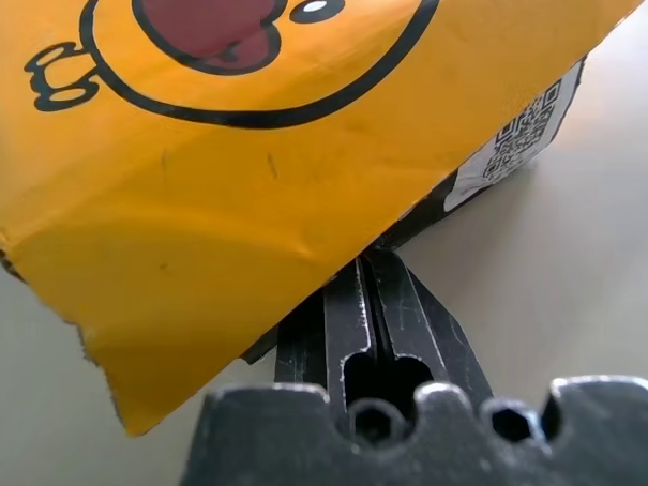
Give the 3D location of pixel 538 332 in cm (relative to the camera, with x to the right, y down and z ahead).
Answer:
(5.1, 2.1, 10.0)

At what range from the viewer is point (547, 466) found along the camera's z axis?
1.69 inches

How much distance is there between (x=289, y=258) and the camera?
0.216 ft

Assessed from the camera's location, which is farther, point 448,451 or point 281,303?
point 281,303

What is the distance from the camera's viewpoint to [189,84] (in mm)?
69

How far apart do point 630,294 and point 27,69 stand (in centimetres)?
13.8

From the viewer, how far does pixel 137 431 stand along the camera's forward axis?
66mm

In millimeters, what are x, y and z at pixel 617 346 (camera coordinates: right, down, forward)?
(66, 23, 95)

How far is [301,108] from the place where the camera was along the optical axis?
2.62 inches

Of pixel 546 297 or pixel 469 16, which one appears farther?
pixel 546 297

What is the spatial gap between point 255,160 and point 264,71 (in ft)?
0.049

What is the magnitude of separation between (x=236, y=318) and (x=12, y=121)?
52 mm

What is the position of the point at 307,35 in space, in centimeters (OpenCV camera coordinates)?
(-0.3, -3.5, 7.0)

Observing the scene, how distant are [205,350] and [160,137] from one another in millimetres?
34

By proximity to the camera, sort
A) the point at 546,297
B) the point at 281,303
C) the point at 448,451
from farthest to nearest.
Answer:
the point at 546,297 > the point at 281,303 > the point at 448,451

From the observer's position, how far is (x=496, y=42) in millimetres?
74

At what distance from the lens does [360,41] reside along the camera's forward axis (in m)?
0.068

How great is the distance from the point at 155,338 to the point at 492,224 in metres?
0.093

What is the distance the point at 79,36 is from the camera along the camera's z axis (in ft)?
0.262

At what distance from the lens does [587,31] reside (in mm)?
79

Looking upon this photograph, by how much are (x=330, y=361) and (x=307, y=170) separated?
2.9cm

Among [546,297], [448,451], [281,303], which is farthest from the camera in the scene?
[546,297]

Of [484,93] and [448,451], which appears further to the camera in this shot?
[484,93]
